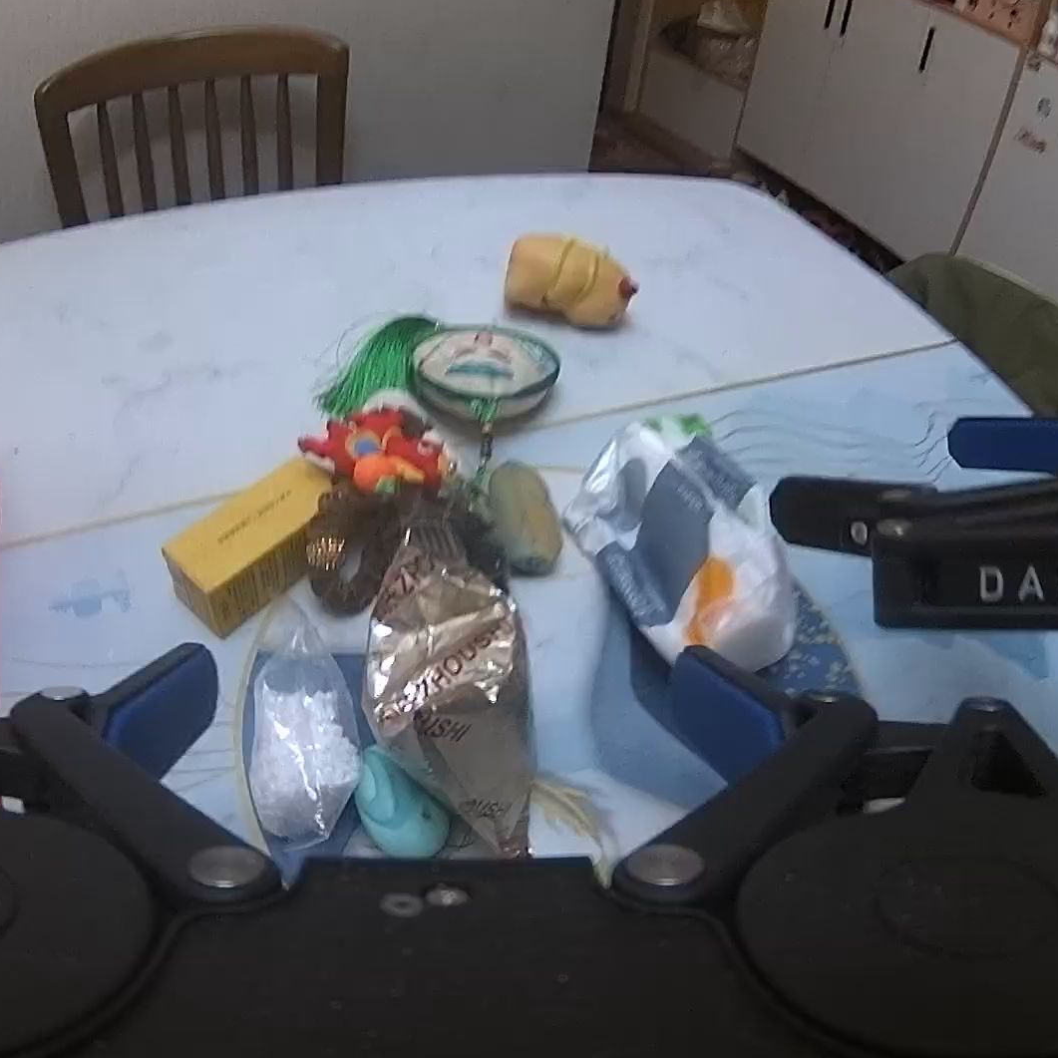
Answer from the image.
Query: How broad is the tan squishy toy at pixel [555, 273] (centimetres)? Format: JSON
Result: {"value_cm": 4.3}
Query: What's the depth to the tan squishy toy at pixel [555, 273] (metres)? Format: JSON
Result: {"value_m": 0.386}
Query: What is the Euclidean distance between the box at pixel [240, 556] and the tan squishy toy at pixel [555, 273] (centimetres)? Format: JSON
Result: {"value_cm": 23.5}
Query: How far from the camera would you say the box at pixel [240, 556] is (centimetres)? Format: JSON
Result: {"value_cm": 24.3}
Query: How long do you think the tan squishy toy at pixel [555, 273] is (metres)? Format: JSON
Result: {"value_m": 0.069}
